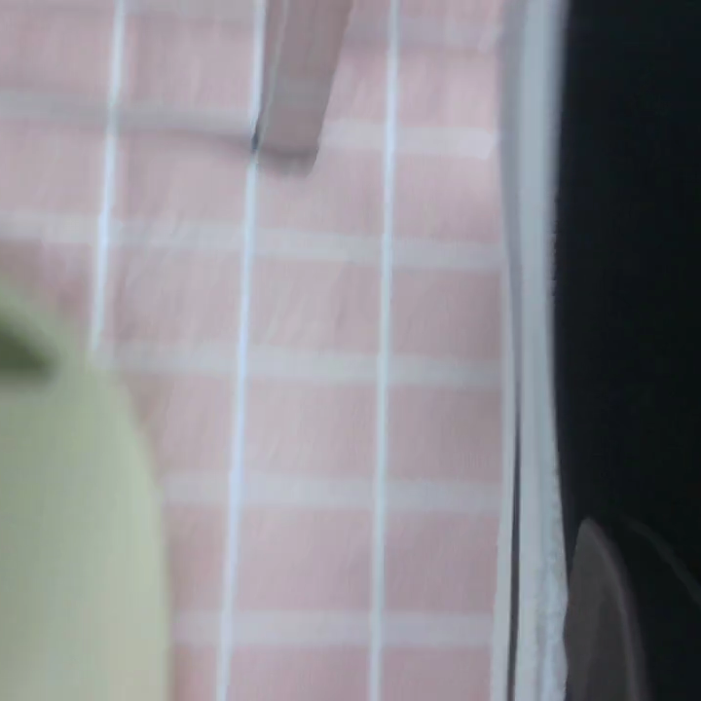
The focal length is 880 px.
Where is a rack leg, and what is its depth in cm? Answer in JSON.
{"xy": [297, 78], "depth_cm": 25.0}
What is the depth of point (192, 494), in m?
0.28
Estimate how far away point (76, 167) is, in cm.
29.4
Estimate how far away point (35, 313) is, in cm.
25.8
